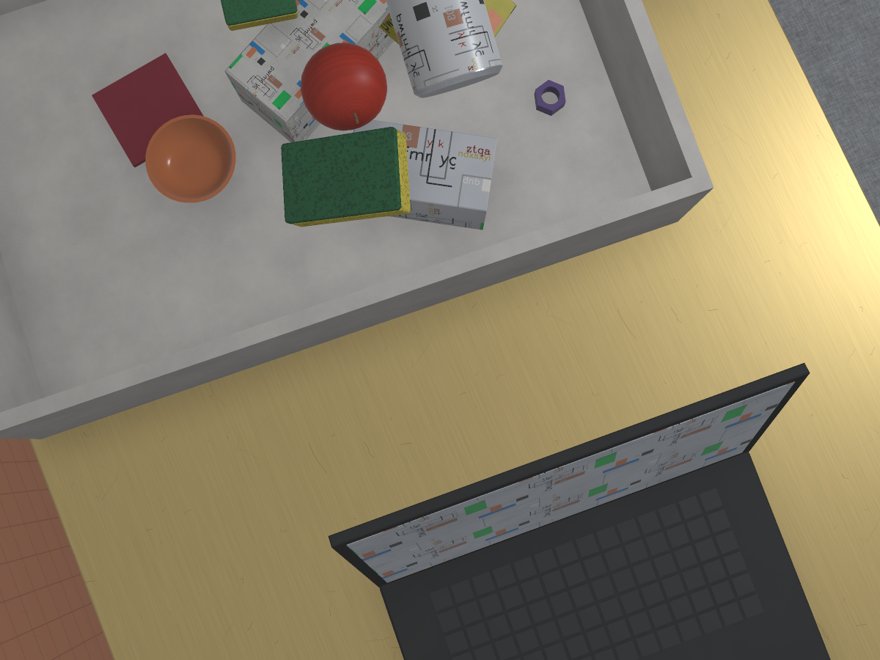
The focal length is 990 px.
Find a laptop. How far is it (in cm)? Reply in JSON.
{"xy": [603, 550], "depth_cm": 85.0}
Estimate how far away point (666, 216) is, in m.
0.842
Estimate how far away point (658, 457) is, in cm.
74.8
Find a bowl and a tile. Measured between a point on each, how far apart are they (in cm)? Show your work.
Bowl: pixel (191, 158), depth: about 89.5 cm
Tile: pixel (144, 105), depth: about 90.0 cm
Difference across the image: about 6.6 cm
Depth difference = 90.0 - 89.5 = 0.5 cm
Distance = sqrt(difference across the image^2 + depth difference^2) = sqrt(6.6^2 + 0.5^2) = 6.6 cm
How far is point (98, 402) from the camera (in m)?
0.785
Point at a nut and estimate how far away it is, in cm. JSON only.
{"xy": [551, 89], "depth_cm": 89.9}
